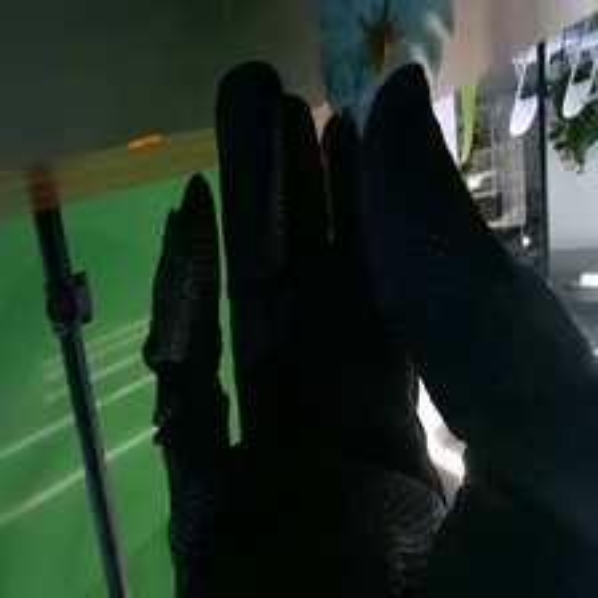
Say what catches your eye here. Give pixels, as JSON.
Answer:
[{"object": "flower", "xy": [380, 30]}]

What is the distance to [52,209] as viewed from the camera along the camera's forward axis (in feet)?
0.98

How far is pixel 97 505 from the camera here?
0.33m
